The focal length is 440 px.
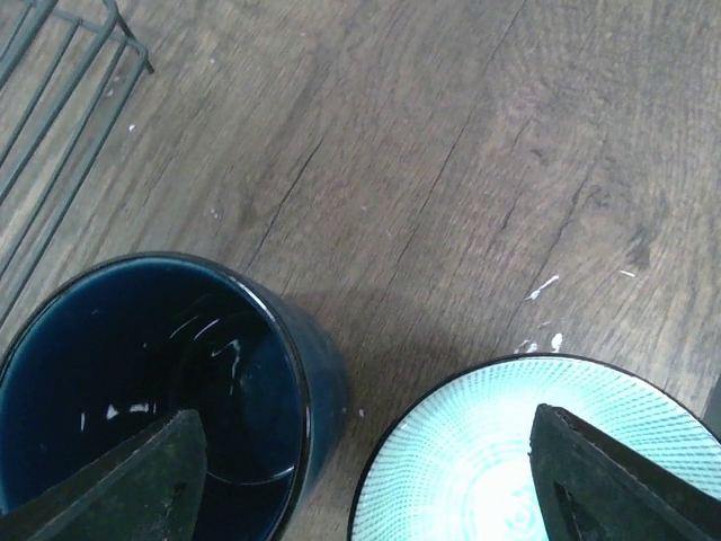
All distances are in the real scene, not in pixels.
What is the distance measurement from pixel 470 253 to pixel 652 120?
0.10 metres

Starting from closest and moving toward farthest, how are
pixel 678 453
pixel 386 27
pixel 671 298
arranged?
pixel 678 453, pixel 671 298, pixel 386 27

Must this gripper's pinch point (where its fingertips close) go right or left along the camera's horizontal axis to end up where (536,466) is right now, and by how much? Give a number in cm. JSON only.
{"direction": "right", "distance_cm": 3.6}

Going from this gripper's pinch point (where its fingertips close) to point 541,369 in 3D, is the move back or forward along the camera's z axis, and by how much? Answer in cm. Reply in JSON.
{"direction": "forward", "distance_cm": 3.7}

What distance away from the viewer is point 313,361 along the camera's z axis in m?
0.13

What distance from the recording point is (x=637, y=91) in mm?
196

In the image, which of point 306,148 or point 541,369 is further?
point 306,148

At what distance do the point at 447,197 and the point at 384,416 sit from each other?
0.10 metres

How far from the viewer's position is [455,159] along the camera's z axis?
200mm

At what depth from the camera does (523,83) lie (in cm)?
20.2

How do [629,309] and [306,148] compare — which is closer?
[629,309]

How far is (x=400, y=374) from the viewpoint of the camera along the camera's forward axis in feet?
0.62

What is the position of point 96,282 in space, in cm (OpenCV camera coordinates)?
(-7.4, 0.2, 12.0)

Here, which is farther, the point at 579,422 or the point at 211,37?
the point at 211,37

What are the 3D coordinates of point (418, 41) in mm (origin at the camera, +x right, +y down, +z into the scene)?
(26, -113, 212)

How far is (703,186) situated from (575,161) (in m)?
0.05

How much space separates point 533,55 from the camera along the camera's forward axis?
204mm

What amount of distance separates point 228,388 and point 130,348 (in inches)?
1.86

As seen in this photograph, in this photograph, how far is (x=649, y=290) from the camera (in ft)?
0.60

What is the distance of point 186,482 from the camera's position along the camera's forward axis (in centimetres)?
8.7

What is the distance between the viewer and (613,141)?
0.19 meters

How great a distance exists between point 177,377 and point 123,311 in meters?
0.06

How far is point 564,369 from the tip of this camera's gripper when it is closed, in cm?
6.8

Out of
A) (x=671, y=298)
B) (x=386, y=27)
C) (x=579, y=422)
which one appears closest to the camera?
(x=579, y=422)

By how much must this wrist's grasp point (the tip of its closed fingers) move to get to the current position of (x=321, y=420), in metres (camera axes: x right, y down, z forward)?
(-0.012, 0.004, 0.021)

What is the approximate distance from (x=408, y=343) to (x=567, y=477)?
0.368 ft

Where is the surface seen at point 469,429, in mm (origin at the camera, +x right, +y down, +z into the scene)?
(38, 56, 159)
